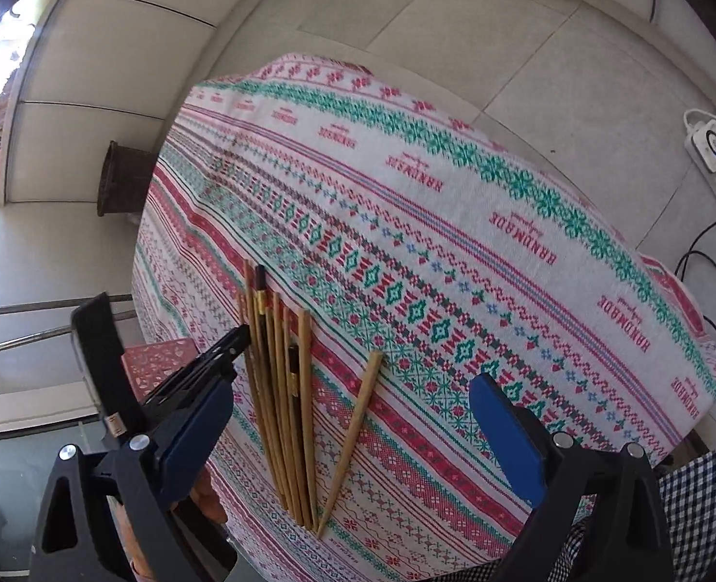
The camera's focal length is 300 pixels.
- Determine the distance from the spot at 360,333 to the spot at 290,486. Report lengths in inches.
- 7.0 in
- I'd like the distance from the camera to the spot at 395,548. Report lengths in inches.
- 7.3 in
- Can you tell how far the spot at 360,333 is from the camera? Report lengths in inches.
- 7.6 in
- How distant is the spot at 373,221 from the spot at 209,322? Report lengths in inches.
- 8.8 in
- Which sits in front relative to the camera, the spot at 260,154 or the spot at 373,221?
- the spot at 373,221
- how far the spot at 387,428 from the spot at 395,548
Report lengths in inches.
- 5.1 in
